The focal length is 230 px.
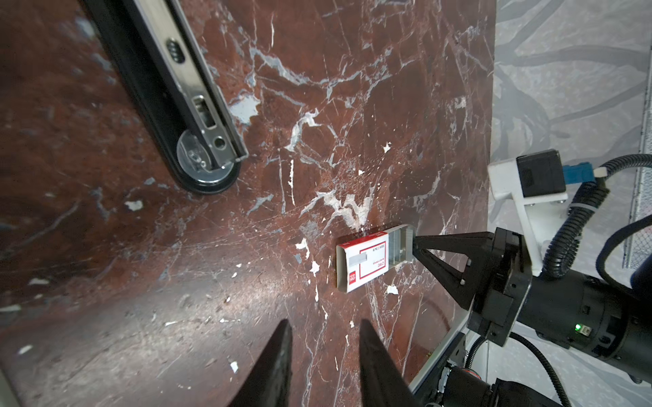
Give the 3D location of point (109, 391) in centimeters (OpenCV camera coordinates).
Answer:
(-10.5, 8.6, 11.1)

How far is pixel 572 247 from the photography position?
176mm

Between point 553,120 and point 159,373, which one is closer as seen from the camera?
point 159,373

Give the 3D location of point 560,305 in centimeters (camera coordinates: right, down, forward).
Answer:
(18.5, 7.5, 17.9)

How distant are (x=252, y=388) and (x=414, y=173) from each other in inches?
10.98

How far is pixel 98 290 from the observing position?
0.348 ft

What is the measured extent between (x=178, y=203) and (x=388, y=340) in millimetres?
272

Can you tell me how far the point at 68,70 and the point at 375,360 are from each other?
0.519ft

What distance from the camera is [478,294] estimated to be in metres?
0.21

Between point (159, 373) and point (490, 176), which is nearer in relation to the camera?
point (159, 373)

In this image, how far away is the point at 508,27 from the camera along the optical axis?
500mm

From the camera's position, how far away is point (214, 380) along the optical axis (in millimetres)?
144

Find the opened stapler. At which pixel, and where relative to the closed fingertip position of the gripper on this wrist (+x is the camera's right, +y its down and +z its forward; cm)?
[183,95], offset (-5.9, -9.3, 0.2)

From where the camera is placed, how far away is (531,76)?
48.6cm

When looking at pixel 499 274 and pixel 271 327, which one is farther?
pixel 499 274

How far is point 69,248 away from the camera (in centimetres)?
9.9

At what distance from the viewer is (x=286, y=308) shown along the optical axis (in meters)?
0.18

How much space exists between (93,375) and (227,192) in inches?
3.97
